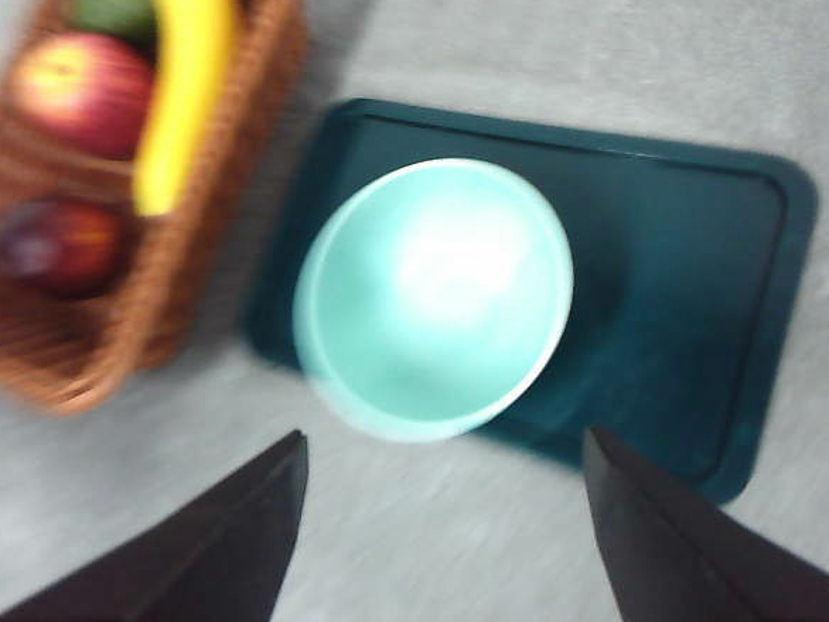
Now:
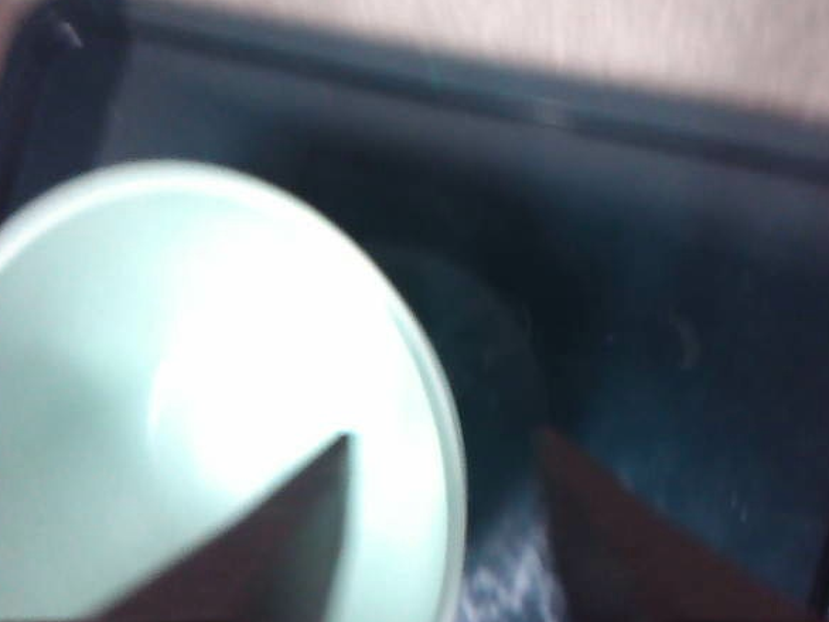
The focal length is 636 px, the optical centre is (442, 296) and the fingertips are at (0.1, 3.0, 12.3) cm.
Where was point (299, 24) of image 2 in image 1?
[477, 116]
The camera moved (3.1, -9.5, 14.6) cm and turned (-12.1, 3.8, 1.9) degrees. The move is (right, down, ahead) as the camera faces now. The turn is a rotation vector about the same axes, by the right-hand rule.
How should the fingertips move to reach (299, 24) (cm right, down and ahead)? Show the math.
Match in image 1: (477, 116)
Lens distortion: small
Corrected for the turn = (477, 116) rotated by (12.1, -3.8, -1.9) degrees = (427, -41)
Disparity in x = 427 − 299 = 128 px
Pixels from centre = 427 − 442 = -15 px
Depth = (focal length × move right − pixels from centre × move ahead) ÷ disparity = (636 × 3.1 − (-15) × 14.6) ÷ 128 = (1971.6 − (-219)) ÷ 128 = 2190.6 ÷ 128 = 17.1 cm
Right of the camera = (x − centre x) × depth ÷ focal length = (299 − 442) × 17.1 ÷ 636 = -3.8 cm
Down from the camera = (y − centre y) × depth ÷ focal length = (24 − 296) × 17.1 ÷ 636 = -7.3 cm
Offset = (right, down, depth) − fingertips = (-3.8, -7.3, 17.1) − (0.1, 3.0, 12.3) = (-3.9, -10.3, 4.8) cm
Between the fingers? no
